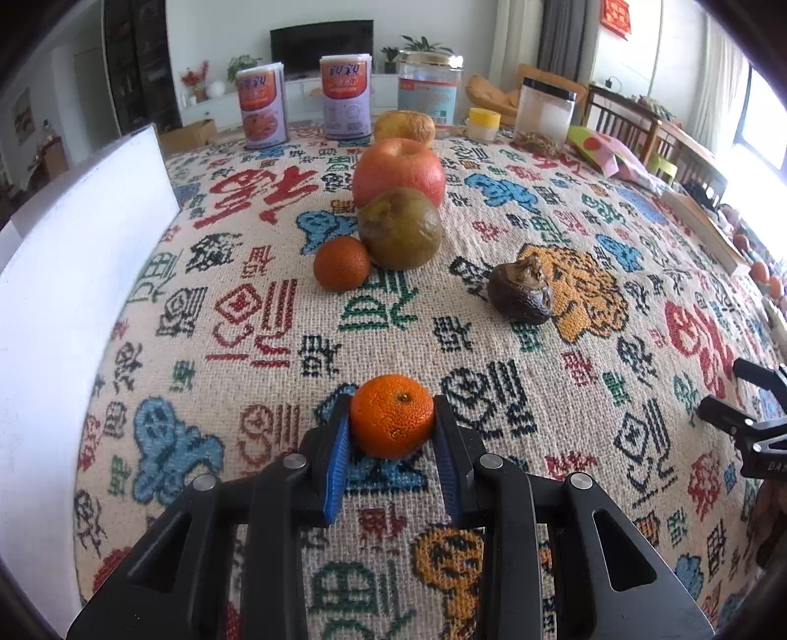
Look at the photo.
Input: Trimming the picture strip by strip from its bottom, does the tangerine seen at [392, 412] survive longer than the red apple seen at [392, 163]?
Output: no
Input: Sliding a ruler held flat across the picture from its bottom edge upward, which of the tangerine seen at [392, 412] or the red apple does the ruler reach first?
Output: the tangerine
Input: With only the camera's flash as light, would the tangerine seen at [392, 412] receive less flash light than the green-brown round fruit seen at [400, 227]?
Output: no
